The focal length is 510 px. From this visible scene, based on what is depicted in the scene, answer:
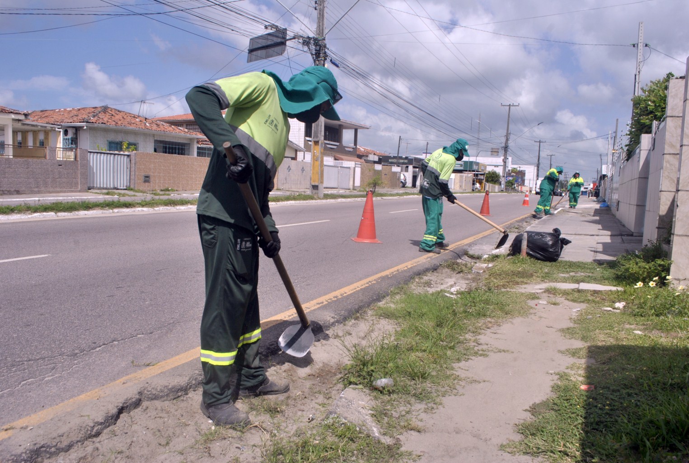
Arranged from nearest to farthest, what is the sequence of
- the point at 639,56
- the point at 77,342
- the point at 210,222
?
the point at 210,222 → the point at 77,342 → the point at 639,56

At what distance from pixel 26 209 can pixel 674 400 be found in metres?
12.4

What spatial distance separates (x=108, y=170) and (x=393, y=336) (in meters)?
18.7

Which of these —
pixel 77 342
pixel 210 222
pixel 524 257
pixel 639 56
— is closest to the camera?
pixel 210 222

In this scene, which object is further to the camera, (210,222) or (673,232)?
(673,232)

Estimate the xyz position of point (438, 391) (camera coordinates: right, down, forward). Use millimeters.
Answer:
(590, 1010, 3246)

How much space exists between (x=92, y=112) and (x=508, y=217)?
21012mm

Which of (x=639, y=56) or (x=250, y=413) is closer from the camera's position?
(x=250, y=413)

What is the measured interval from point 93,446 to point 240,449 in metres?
0.69

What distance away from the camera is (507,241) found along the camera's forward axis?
34.5 ft

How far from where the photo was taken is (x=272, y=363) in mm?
3598

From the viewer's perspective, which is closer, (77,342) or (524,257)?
(77,342)

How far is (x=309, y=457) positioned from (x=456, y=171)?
6753 cm

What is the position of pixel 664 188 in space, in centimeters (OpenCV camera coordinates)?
(404, -54, 650)

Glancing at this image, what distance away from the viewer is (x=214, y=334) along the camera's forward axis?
2.73 meters

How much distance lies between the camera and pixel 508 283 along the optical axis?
247 inches

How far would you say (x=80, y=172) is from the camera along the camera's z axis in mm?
18578

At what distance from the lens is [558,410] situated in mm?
2936

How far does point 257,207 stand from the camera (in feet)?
8.60

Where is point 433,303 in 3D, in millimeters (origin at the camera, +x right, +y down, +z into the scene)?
(859, 695, 4996)

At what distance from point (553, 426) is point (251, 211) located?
1972 millimetres

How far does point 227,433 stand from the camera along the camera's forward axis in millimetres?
2637

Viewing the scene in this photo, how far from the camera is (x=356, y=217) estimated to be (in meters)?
13.9
